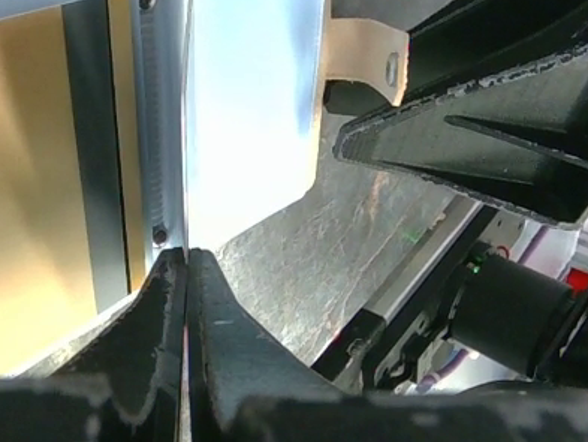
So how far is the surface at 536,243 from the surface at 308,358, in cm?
Around 31.6 centimetres.

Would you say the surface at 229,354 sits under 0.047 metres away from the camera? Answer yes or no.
No.

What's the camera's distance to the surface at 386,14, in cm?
Around 25.7 centimetres.

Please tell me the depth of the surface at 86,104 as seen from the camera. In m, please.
Around 0.153 metres.

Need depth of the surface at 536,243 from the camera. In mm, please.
Around 573 millimetres.

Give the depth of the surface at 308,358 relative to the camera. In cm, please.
Around 32.7 centimetres.

